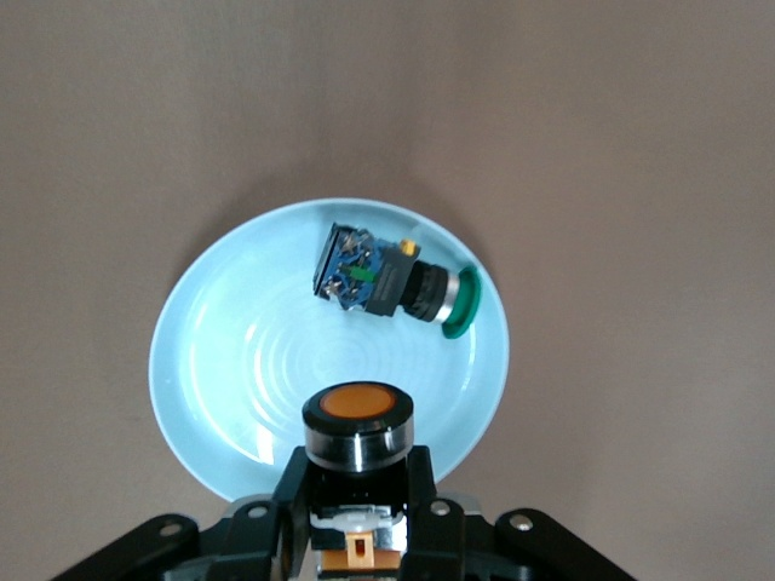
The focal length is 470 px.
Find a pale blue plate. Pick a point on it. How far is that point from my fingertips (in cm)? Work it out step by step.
Where the fingertips would meet: at (361, 473), depth: about 16.4 cm
Pale blue plate: at (246, 344), depth: about 24.4 cm
Forward = object depth - fingertip depth = 24.4 - 16.4 = 8.0 cm
Right of the fingertips: about -6.5 cm
Down from the fingertips: about -3.7 cm
Straight-line distance = sqrt(forward^2 + right^2 + down^2) = sqrt(8.0^2 + (-6.5)^2 + (-3.7)^2) = 11.0 cm
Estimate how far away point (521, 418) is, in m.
0.300
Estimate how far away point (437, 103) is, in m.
0.228
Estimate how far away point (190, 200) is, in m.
0.219
